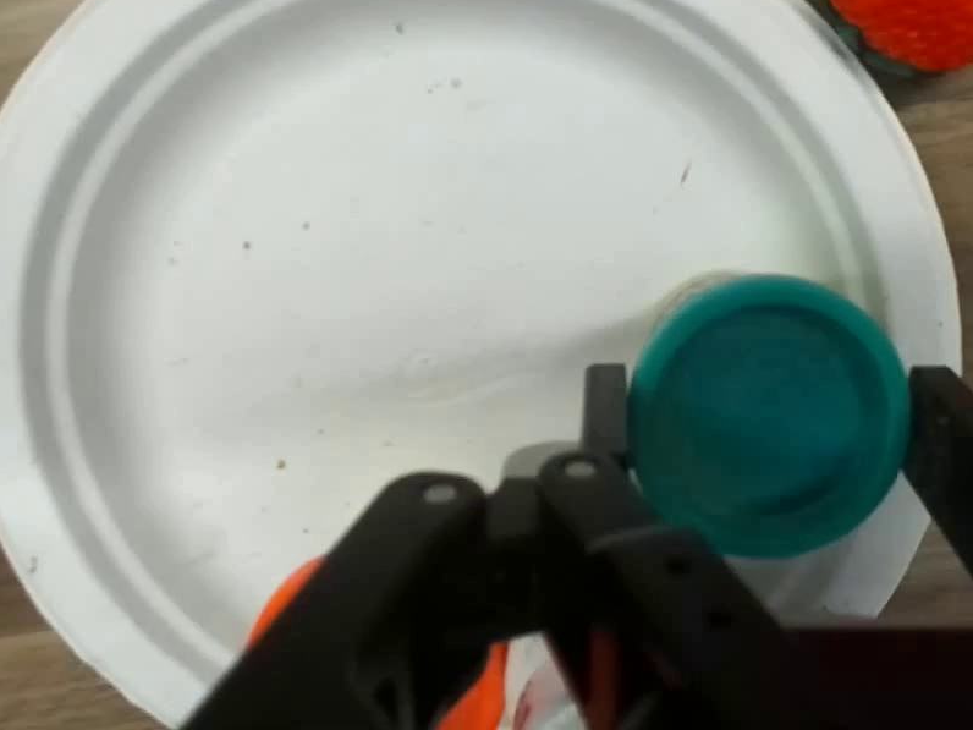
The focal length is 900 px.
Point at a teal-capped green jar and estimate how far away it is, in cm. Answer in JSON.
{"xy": [769, 379], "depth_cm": 16.3}
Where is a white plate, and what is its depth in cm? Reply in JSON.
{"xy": [443, 102], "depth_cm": 20.0}
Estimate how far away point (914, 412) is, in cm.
16.5
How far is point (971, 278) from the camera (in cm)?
20.9
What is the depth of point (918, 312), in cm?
19.2
